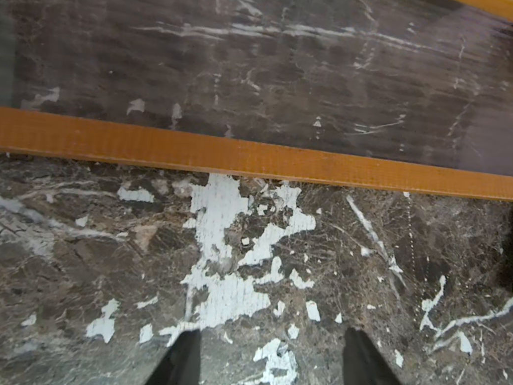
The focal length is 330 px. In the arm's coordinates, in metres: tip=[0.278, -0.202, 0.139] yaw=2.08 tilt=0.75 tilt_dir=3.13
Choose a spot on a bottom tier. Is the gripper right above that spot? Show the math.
Bottom tier: at (247, 162)
Where the gripper would land: (188, 279)
Gap right in the image ≈ 0.028 m
Gap up in the image ≈ 0.066 m
Image right, in the arm's axes = (cos(yaw), sin(yaw)) = (cos(2.08), sin(2.08)) = (-0.487, 0.873)
Image up, in the arm's axes = (-sin(yaw), cos(yaw)) = (-0.873, -0.487)
Move = gap right × image right + gap up × image up = 0.028 × (-0.487, 0.873) + 0.066 × (-0.873, -0.487) = (-0.071, -0.008) m
Target = tip + move = (0.278, -0.202) + (-0.071, -0.008) = (0.207, -0.210) m
Distance to move = √((-0.071)² + (-0.008)²) = 0.071 m
Lined up (within 0.02 m)? 0.071 ≥ 0.02, so no
